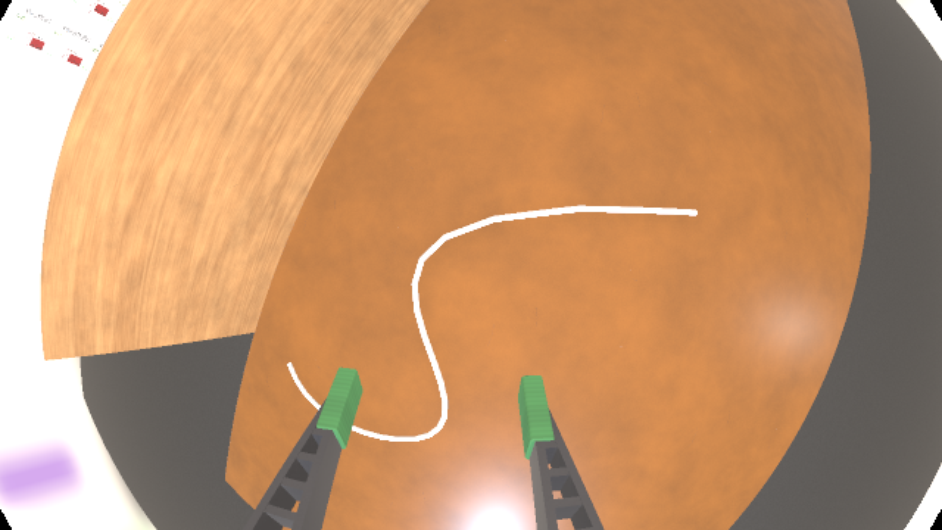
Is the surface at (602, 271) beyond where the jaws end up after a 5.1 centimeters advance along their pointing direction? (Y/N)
Y
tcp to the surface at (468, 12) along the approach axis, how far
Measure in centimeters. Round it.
26 centimeters
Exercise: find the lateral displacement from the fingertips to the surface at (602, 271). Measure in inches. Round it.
4 inches right
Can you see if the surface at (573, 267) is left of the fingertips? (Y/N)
N
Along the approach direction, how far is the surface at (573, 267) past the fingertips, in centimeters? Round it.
12 centimeters
